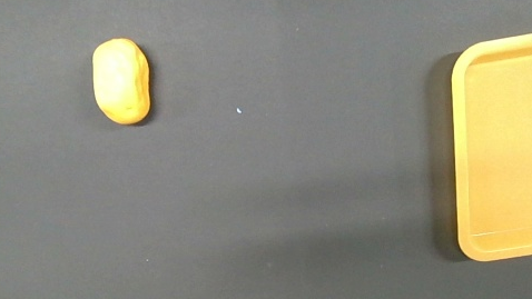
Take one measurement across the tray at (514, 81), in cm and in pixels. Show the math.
True size: about 26.2 cm
Edge pixels: (513, 37), (513, 256)
Apparent size = 256 - 37 = 219 px
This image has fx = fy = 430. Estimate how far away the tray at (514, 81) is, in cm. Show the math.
Distance from the camera = focal length * true size / apparent size = 430 * 26.2 / 219 = 51.4 cm
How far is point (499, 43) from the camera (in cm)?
47.8
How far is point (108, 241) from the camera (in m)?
0.561
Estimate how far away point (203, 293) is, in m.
0.577
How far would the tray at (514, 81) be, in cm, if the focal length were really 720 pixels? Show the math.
Distance from the camera = focal length * true size / apparent size = 720 * 26.2 / 219 = 86.1 cm
